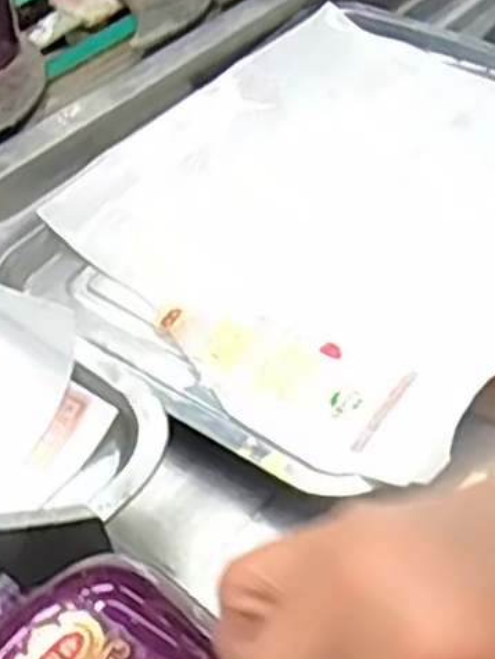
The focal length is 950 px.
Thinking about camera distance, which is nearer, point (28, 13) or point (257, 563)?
point (257, 563)

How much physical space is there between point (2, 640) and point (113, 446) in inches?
5.19

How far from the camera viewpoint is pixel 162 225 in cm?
54.5

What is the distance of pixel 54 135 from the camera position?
55.2cm

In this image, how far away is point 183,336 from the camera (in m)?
0.486

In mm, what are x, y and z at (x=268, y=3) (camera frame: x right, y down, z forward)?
(15, -223, 652)

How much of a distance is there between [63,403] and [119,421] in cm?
2.7

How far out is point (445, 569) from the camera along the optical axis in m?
0.165

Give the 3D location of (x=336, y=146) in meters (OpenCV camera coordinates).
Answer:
(0.056, -0.114, 0.592)

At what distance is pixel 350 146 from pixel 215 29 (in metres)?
0.128

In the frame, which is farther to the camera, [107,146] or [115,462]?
[107,146]

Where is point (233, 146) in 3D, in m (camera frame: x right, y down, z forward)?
(-0.008, -0.114, 0.595)

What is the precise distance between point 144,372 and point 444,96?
0.902 feet

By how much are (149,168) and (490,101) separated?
0.218 metres

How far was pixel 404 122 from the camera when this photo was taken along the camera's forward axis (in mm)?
588

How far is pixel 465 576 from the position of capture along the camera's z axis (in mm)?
163

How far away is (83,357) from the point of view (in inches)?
15.42

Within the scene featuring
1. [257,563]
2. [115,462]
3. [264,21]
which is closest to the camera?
[257,563]

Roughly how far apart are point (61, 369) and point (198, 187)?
0.207m

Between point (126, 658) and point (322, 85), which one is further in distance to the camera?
point (322, 85)

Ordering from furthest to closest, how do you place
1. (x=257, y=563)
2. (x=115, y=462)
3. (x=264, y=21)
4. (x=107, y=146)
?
1. (x=264, y=21)
2. (x=107, y=146)
3. (x=115, y=462)
4. (x=257, y=563)

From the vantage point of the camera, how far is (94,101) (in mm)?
578

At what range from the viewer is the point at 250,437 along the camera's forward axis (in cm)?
41.4
